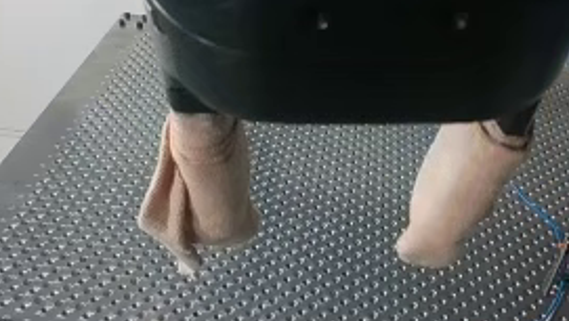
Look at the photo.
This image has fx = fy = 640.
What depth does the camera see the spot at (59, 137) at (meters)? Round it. 0.82
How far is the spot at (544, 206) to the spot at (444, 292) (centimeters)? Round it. 21
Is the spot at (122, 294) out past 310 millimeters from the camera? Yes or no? Yes
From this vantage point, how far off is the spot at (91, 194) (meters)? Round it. 0.74
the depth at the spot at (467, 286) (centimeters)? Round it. 66
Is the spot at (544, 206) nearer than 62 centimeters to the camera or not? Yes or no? No
